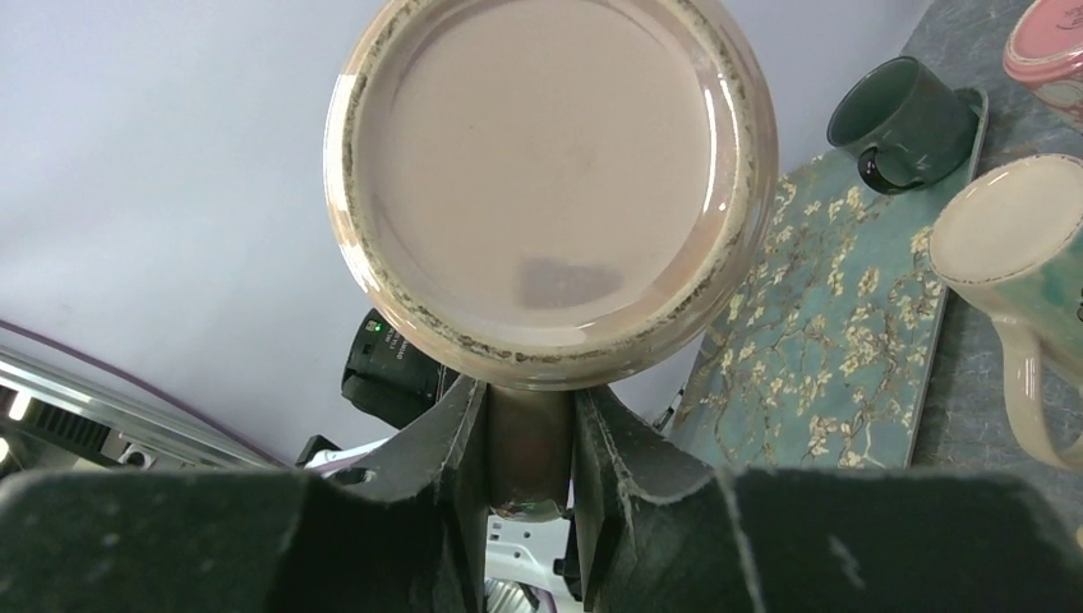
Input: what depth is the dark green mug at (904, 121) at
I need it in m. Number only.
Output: 0.456
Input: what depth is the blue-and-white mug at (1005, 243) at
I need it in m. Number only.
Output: 0.261
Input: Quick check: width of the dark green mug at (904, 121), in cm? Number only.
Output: 11.8
